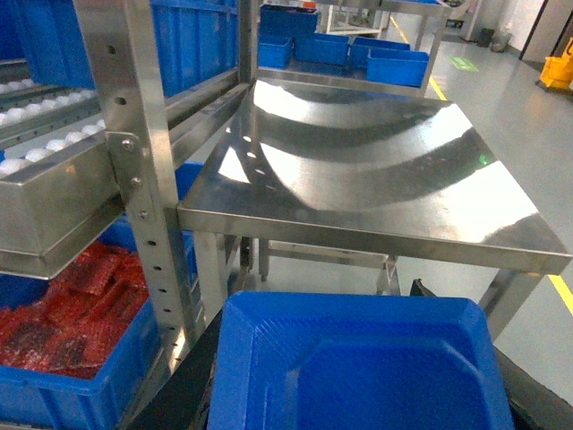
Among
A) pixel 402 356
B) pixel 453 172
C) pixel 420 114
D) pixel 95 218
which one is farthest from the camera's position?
pixel 420 114

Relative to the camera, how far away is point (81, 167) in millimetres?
362

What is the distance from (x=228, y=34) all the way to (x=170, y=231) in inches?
27.07

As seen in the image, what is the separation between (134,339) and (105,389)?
0.096 meters

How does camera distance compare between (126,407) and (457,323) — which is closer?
(457,323)

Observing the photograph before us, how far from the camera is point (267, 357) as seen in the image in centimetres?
6.0

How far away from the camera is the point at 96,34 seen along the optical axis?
1.078 feet

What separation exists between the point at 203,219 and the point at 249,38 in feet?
2.044

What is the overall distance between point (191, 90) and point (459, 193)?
0.517m

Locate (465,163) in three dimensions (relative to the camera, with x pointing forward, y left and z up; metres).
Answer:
(0.691, -0.327, 0.118)

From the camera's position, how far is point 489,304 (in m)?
0.582

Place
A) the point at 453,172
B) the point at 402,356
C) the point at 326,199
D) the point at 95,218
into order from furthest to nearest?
the point at 453,172, the point at 326,199, the point at 95,218, the point at 402,356

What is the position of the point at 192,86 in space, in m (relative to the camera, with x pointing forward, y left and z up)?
(0.711, 0.202, 0.274)

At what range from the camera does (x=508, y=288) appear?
1.779ft

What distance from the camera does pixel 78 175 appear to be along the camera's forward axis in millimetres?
359

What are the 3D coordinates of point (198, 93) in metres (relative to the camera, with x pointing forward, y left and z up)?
(0.700, 0.186, 0.255)

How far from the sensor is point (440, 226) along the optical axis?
515 millimetres

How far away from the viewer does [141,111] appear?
0.373 meters

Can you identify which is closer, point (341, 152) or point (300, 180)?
point (300, 180)

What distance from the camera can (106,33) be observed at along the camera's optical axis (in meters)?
0.327

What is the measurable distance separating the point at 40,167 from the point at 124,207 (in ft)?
0.468

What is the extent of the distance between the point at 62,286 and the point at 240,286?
24.09 inches
